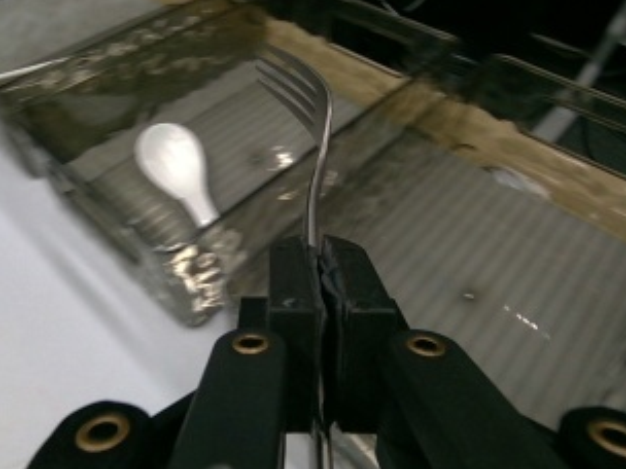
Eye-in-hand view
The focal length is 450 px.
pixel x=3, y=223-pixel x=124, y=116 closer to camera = Pixel x=3, y=223
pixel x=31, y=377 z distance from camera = 22.5 centimetres
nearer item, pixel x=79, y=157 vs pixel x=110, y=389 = Pixel x=110, y=389
